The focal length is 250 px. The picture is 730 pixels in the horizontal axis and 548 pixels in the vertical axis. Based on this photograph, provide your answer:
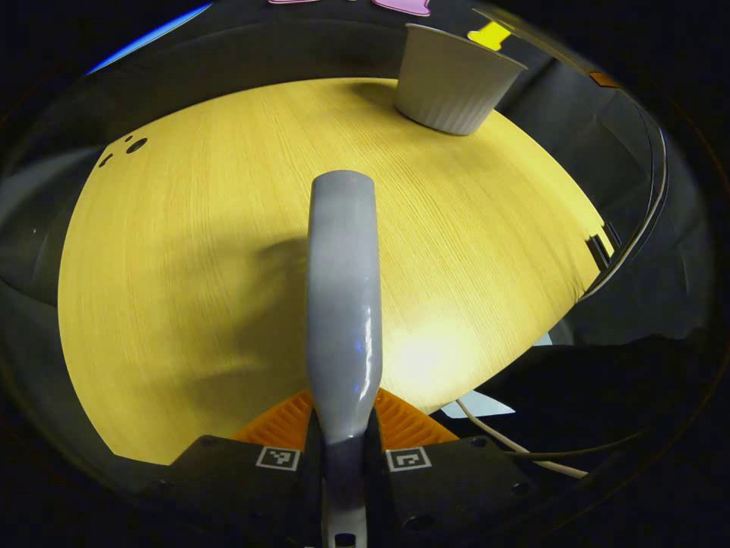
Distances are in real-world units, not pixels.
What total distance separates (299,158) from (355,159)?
0.060m

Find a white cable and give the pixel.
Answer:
(520, 449)

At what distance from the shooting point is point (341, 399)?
91 millimetres

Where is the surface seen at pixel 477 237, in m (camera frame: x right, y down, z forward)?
(0.113, -0.042, 0.225)

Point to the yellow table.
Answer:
[201, 251]

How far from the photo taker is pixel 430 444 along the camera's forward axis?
7.3 cm

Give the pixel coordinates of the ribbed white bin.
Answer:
(455, 79)

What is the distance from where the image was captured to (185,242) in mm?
177

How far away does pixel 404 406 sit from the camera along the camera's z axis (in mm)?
107

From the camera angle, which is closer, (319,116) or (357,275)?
(357,275)

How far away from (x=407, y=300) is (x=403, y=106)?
32.2cm

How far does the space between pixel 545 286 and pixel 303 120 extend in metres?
0.375

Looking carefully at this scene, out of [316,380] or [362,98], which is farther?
[362,98]

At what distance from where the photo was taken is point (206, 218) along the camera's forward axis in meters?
0.188

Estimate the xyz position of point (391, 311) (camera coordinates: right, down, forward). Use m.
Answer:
(0.022, 0.033, 0.188)

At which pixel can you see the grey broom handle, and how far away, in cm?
(344, 304), 10.3 cm

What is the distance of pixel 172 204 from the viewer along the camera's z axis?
0.612ft

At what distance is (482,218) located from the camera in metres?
0.235

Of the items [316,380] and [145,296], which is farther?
[145,296]

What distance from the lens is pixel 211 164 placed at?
21.0 cm

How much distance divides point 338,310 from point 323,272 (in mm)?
20
